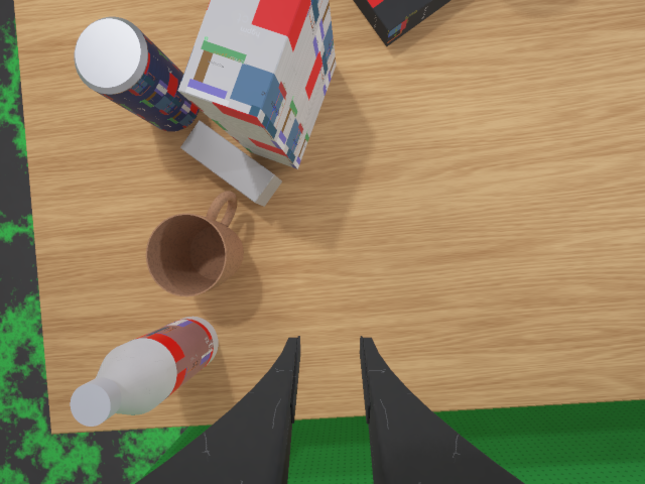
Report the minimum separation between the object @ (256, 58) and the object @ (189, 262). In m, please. 0.050 m
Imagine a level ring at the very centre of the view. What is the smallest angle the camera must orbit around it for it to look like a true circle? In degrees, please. 5°
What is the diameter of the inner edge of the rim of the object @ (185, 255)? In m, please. 0.075 m
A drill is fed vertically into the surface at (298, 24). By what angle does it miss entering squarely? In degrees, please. 90°
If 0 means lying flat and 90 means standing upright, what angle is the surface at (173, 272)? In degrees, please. 85°
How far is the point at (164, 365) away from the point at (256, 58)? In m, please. 0.250 m
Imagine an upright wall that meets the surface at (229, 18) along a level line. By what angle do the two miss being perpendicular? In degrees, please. 0°
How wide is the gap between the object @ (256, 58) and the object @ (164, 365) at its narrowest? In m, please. 0.196 m
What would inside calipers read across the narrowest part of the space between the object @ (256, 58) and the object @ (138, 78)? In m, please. 0.069 m
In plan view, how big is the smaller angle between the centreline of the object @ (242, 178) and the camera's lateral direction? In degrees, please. 36°
